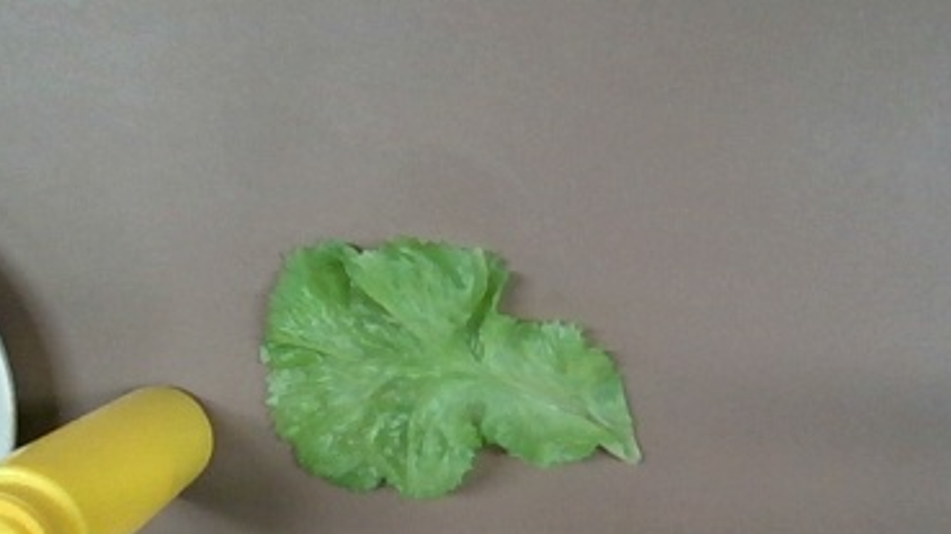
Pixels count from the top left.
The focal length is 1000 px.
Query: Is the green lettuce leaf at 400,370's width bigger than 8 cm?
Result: Yes
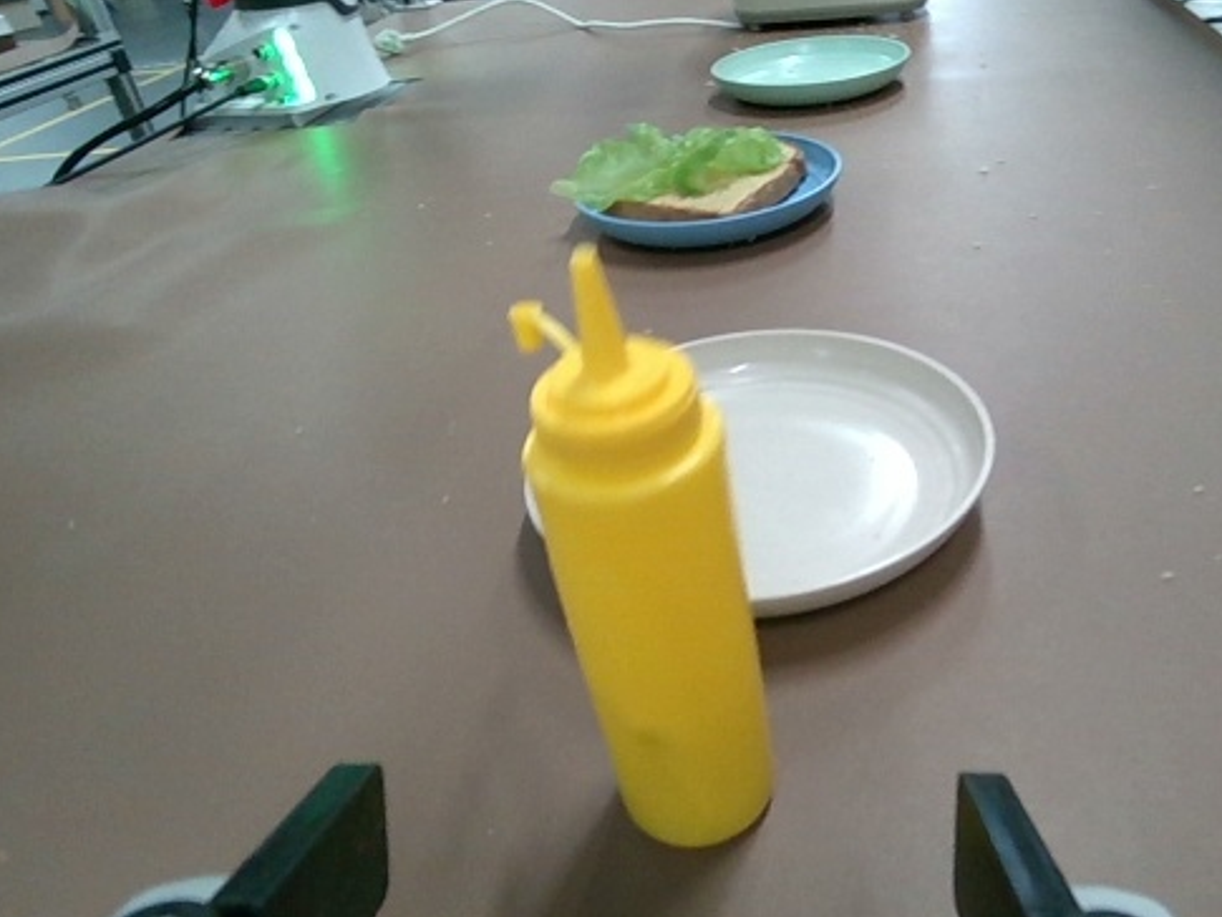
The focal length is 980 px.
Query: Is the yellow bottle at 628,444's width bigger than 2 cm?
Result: Yes
